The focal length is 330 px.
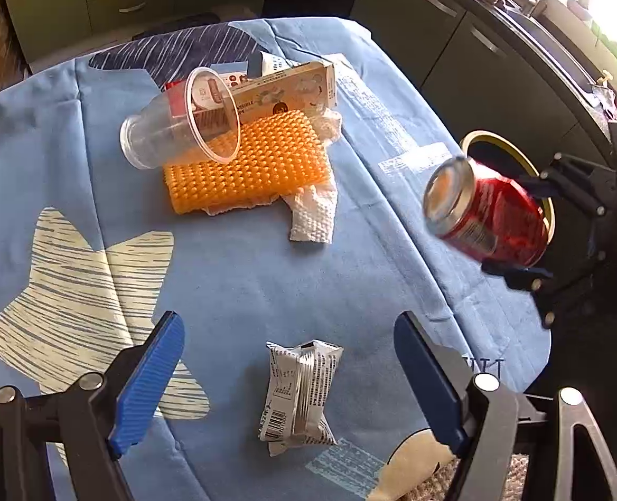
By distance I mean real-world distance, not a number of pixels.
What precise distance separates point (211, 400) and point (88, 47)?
1.86m

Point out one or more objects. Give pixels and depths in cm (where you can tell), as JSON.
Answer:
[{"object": "flat carton", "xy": [291, 91], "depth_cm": 27.3}, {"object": "clear plastic cup", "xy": [179, 128]}, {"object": "white paper towel", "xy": [314, 214], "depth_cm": 28.0}, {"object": "crumpled white wrapper", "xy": [298, 397], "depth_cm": 20.1}, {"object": "blue tablecloth", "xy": [237, 278], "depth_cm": 25.5}]

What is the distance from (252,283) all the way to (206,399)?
0.326 feet

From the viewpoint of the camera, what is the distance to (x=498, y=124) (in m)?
0.72

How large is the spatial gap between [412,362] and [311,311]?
16.0cm

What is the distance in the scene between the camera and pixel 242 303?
0.815ft

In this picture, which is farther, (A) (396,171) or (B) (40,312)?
(A) (396,171)

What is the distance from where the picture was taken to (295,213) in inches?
11.07

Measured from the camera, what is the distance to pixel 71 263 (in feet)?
0.72

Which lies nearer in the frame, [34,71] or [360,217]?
[360,217]

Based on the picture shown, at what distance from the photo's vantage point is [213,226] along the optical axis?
265mm

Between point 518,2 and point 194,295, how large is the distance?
4.405 feet

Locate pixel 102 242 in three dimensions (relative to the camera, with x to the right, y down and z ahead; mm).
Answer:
(-172, -5, 234)

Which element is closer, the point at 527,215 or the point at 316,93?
the point at 527,215

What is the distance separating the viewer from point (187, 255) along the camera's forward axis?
0.25 metres

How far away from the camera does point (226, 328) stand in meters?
0.24

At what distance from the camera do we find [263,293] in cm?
25.5

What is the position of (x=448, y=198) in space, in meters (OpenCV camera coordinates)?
(0.100, -0.036, 0.213)
